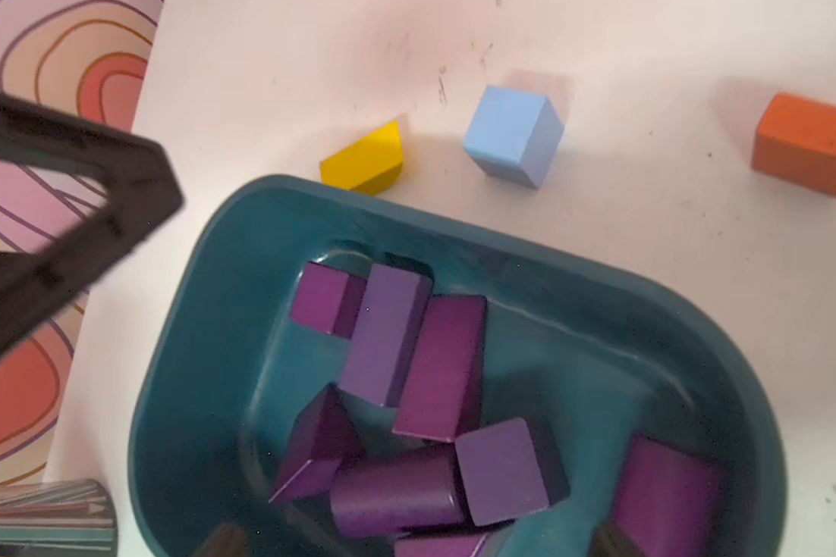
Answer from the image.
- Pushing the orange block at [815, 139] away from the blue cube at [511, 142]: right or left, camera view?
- right
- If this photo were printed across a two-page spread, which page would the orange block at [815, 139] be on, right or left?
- right
